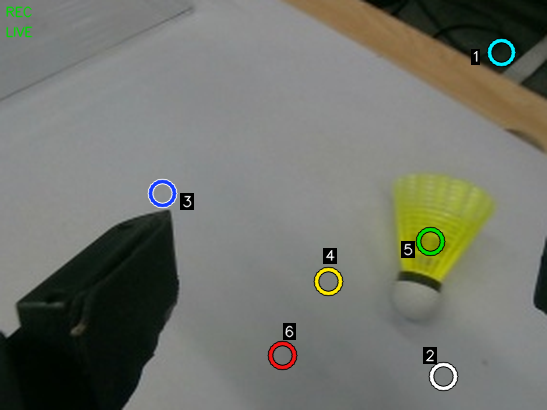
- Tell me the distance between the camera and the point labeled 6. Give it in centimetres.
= 23.2
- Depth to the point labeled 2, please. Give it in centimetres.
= 22.4
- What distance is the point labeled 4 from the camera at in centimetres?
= 25.7
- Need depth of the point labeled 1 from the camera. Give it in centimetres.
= 141.7
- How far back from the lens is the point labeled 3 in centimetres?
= 29.3
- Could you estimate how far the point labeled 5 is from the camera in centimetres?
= 23.4
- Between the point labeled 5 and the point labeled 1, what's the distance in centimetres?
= 149.6
